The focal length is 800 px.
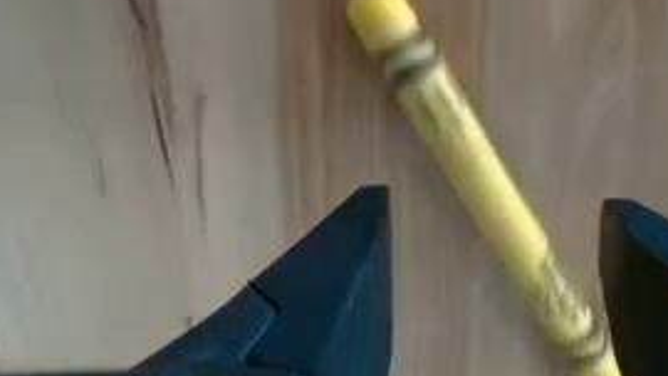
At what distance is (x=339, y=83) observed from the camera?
12.6cm

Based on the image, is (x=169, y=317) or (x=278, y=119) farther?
(x=169, y=317)

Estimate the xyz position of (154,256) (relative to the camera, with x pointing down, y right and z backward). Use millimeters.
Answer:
(11, -30, -147)

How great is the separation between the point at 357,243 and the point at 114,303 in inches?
3.11

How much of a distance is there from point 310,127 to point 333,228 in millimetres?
42

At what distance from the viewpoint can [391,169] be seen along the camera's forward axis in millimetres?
133

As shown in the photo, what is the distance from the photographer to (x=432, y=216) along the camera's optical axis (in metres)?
0.136

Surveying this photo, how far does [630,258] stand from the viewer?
0.091m

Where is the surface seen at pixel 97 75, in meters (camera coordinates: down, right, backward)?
(-0.018, -0.037, -0.131)

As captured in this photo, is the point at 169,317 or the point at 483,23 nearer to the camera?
the point at 483,23

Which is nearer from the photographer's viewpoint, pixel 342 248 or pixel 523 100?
pixel 342 248

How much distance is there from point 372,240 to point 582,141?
5.3 centimetres

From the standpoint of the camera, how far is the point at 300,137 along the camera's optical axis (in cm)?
13.2

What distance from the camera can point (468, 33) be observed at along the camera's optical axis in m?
0.119

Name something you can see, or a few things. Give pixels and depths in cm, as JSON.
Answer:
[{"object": "yellow crayon", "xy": [466, 162], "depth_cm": 12.4}]

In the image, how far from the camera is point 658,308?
3.31 inches

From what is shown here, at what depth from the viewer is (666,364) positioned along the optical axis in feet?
0.272
